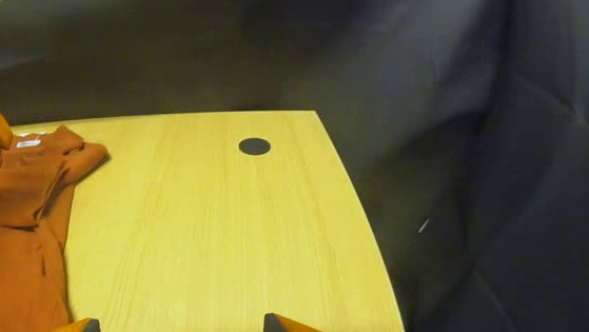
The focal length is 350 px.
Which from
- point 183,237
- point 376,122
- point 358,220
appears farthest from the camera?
point 376,122

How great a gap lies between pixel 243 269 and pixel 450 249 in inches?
20.93

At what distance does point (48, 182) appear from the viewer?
423 millimetres

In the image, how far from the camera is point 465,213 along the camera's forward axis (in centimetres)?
66.7

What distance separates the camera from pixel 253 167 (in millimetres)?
543

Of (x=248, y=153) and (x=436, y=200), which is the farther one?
(x=436, y=200)

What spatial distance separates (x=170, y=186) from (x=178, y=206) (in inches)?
2.14

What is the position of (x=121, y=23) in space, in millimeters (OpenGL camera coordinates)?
(-279, 291, -492)

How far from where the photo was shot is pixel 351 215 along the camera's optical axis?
0.457 m

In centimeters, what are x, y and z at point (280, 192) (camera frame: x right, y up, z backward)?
(-1.9, -4.3, -49.2)

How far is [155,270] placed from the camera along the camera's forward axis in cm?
34.3

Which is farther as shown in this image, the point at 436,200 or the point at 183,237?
the point at 436,200

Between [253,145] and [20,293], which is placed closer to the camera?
[20,293]

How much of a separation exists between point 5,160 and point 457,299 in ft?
3.172

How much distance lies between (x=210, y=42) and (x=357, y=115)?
0.336 meters

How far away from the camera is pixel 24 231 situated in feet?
1.104

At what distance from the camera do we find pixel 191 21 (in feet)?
1.721

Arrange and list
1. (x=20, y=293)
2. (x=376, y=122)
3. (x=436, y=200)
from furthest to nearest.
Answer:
(x=436, y=200) > (x=376, y=122) > (x=20, y=293)

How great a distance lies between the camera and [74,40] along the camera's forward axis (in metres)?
0.487

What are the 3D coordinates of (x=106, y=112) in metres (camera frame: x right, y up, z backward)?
(-0.389, 0.137, -0.635)

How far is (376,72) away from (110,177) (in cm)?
53.9

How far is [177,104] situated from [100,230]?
36.6cm

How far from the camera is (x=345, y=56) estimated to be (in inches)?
24.43
